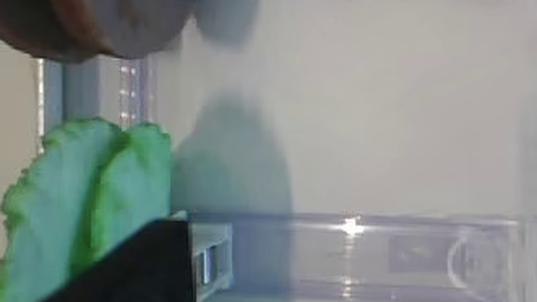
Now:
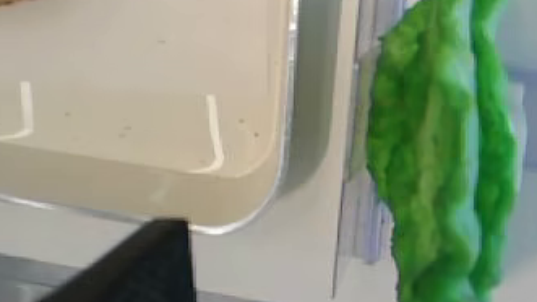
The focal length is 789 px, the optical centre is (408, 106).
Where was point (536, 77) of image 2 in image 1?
[244, 218]
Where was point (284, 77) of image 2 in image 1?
hidden
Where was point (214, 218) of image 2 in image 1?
out of view
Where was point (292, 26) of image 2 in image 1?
hidden
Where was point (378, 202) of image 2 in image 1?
out of view
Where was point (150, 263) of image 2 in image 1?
on the gripper
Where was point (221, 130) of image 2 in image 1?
hidden
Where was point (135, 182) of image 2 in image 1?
out of view
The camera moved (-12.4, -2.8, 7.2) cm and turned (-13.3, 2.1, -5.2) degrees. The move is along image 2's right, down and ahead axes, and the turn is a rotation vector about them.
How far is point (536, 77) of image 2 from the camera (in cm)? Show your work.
Match in image 1: (244, 218)
Lens distortion: small
With the camera's turn undone = (244, 218) rotated by (13.3, -2.1, 5.2) degrees = (213, 18)
Parallax in x = 213 - 536 = -323 px
Pixels from centre = 213 - 408 = -195 px
Depth = (focal length · move right - pixels from centre · move ahead) / parallax = (789 · (-12.4) - (-195) · 7.2) / (-323) = (-9783.6 - (-1404)) / (-323) = -8379.6 / (-323) = 25.9 cm
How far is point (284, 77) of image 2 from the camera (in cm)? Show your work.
Match in image 1: hidden, so can't triangulate
Estimated depth ≈ 26.2 cm
